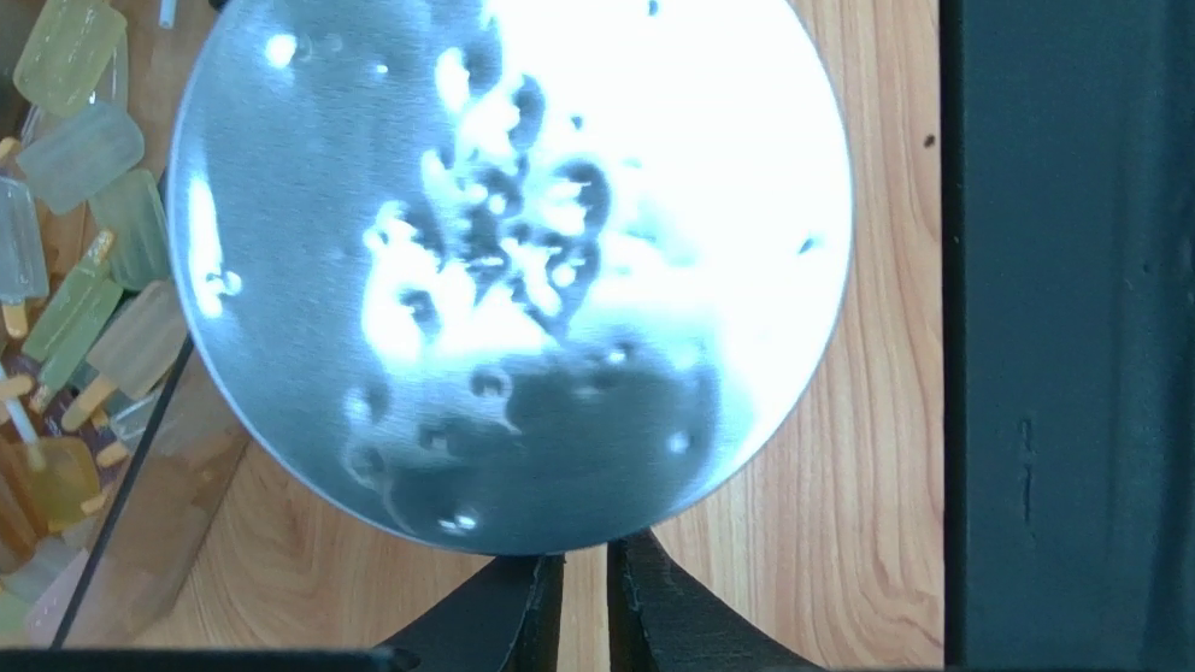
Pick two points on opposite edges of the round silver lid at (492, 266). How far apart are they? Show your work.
Actual size ≈ 8.8 cm
Endpoints: (172, 266), (847, 266)
Size in the image = 847 − 172 = 675 px
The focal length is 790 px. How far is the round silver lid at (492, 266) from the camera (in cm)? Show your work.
Distance = focal length × actual size / size in the image = 790 × 8.8 / 675 = 10.3 cm
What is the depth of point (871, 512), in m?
0.21
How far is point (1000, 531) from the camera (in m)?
0.21
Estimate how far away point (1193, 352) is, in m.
0.20
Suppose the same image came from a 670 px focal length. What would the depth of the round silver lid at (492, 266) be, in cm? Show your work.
Distance = focal length × actual size / size in the image = 670 × 8.8 / 675 = 8.7 cm
